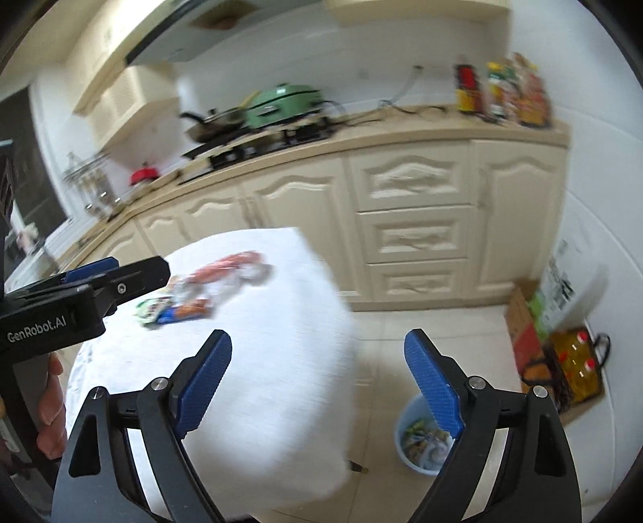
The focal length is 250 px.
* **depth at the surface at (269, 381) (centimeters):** 21.3
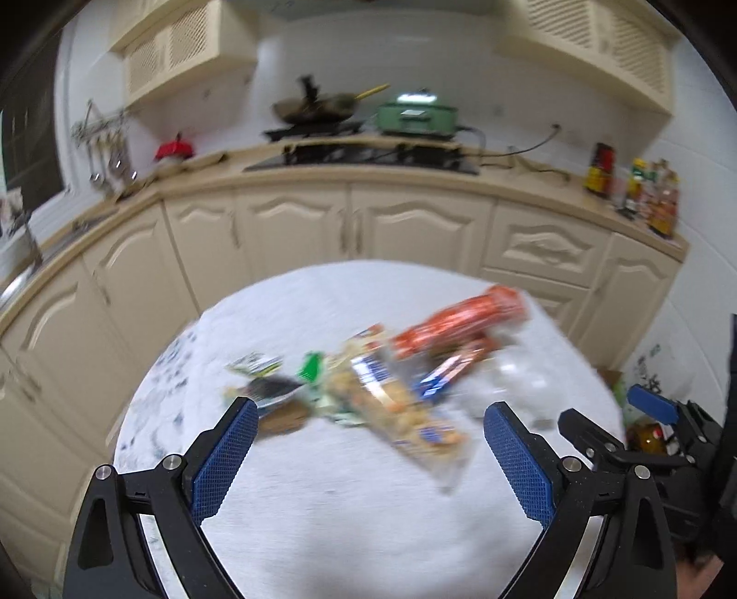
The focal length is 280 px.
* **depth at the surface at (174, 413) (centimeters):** 20.8
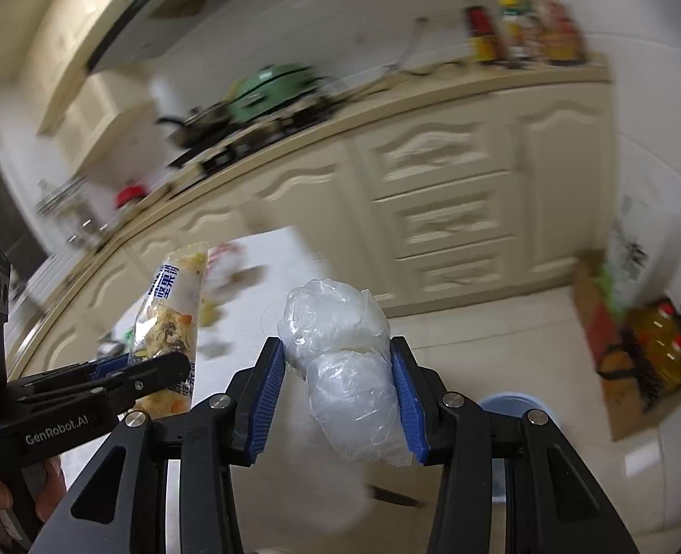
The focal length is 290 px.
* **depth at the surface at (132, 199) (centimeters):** 151.3
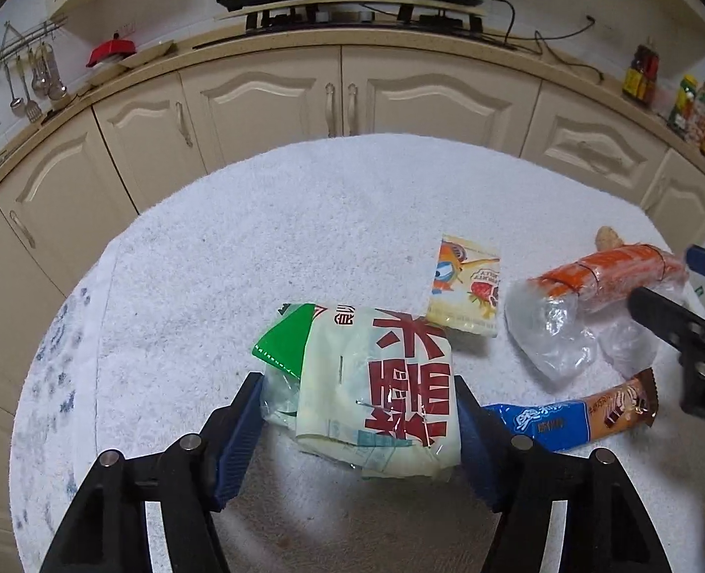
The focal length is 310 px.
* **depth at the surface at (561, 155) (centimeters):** 56.0
